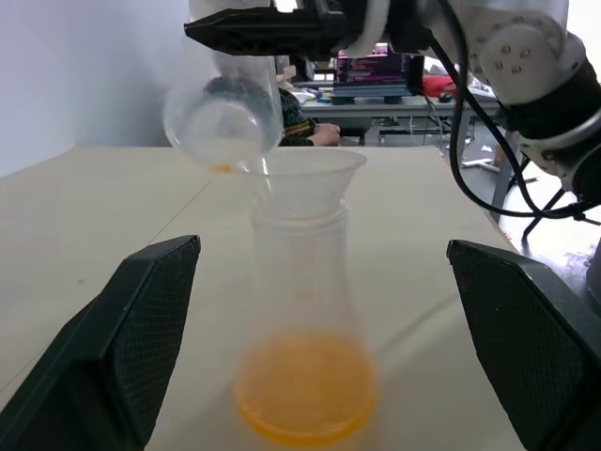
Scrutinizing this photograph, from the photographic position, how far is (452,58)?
0.720ft

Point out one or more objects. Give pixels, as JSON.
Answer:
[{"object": "bottle", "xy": [302, 329]}, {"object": "funnel", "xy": [310, 179]}]

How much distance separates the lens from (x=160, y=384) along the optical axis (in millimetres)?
73

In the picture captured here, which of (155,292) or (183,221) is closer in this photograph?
(155,292)

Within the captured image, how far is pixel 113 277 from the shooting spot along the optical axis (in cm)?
6.9

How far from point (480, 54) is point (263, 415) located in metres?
0.244

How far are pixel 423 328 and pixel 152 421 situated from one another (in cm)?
22.9

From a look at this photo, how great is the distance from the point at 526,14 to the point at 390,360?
21.5cm

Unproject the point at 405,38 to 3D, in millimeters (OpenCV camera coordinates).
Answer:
(60, -108, 210)

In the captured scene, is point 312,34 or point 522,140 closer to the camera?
point 312,34

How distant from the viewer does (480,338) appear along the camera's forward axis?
8.5cm

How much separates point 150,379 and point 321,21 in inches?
7.04

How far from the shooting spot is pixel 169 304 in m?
0.077

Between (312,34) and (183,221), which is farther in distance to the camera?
(183,221)

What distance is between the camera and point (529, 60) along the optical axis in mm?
210

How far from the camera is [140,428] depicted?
0.214 feet

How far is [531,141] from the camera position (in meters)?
0.253

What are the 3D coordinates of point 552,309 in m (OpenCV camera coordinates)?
(0.043, 0.014, 0.062)
